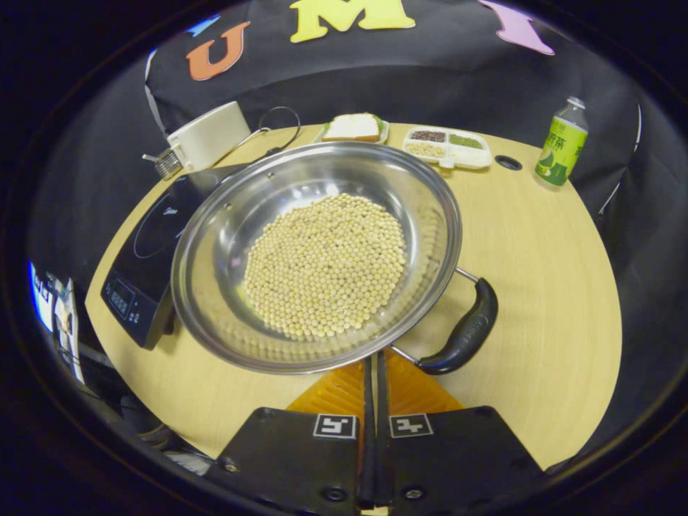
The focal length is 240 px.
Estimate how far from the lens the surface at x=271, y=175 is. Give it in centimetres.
approx. 24.9 centimetres
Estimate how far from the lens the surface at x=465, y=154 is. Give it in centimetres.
approx. 33.0 centimetres
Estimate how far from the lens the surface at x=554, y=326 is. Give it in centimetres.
approx. 14.8 centimetres
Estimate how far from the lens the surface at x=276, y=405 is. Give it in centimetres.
approx. 17.1 centimetres
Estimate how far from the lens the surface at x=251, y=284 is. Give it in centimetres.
approx. 22.1 centimetres
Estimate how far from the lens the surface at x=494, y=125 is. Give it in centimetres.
approx. 44.6 centimetres
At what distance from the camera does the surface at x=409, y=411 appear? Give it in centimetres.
approx. 7.6 centimetres
